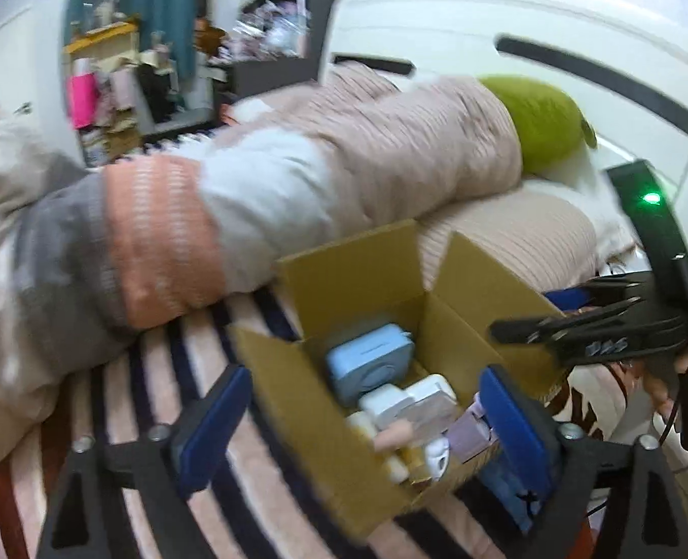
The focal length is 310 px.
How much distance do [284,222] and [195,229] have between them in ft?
0.332

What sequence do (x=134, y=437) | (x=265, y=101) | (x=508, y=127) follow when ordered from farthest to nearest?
(x=265, y=101), (x=508, y=127), (x=134, y=437)

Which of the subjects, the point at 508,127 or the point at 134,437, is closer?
the point at 134,437

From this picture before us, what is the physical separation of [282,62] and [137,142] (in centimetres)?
160.0

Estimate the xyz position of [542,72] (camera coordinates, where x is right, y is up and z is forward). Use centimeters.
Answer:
(44.2, 47.9, 48.4)

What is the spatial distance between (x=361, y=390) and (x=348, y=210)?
8.40 inches

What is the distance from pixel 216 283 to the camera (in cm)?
35.8

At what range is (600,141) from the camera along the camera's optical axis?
17.01 inches

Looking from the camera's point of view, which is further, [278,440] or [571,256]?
[571,256]

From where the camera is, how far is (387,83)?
56.9 centimetres

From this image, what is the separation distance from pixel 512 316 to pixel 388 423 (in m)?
0.148

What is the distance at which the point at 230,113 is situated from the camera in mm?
1151

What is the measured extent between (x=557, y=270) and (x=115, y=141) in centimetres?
282.9

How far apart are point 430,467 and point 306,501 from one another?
12.2 cm

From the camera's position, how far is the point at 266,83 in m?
1.161

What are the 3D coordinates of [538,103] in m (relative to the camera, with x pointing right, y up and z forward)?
(0.367, 0.343, 0.439)

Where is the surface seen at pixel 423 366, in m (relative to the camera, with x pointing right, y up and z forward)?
(0.090, -0.101, 0.341)

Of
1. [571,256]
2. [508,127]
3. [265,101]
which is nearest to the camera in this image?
[571,256]

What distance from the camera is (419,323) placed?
0.324 metres

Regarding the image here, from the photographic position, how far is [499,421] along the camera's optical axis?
9.2 cm

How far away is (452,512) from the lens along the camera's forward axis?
22.4cm

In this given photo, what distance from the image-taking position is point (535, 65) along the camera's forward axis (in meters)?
0.491

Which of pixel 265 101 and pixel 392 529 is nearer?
pixel 392 529
